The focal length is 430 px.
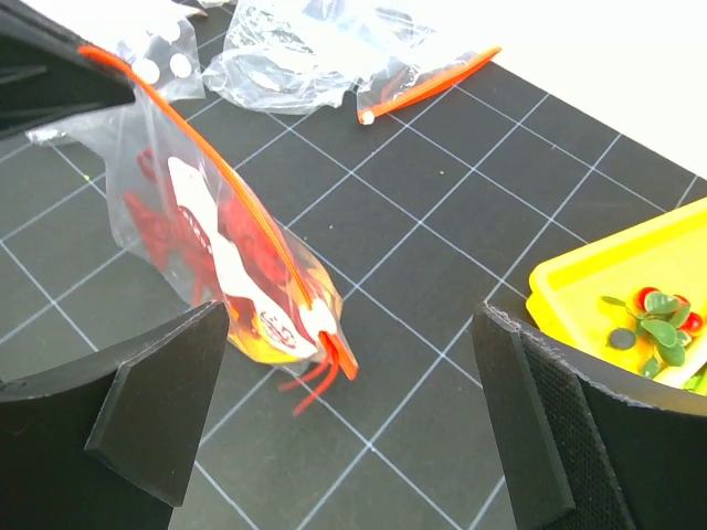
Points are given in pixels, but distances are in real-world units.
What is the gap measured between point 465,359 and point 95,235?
1.330 feet

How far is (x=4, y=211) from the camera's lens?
0.468 meters

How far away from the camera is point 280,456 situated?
36.7 centimetres

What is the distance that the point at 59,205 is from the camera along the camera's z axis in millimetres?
475

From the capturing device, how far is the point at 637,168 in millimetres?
540

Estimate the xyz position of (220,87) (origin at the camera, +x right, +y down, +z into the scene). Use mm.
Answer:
(-174, -229, 556)

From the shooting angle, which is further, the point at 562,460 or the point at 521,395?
the point at 521,395

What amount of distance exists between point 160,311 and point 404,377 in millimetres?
245

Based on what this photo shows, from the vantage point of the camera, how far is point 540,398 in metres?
0.096

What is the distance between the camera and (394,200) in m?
0.499

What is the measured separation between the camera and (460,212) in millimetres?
495

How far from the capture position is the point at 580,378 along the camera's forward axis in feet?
0.271

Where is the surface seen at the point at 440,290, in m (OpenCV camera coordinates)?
(0.088, 0.027, 0.448)

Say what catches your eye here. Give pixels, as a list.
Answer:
- red lobster (156, 211)

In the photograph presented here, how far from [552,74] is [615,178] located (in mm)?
180

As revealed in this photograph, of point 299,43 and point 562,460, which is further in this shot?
point 299,43

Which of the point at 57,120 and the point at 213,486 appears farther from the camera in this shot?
the point at 213,486

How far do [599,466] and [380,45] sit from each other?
24.34 inches
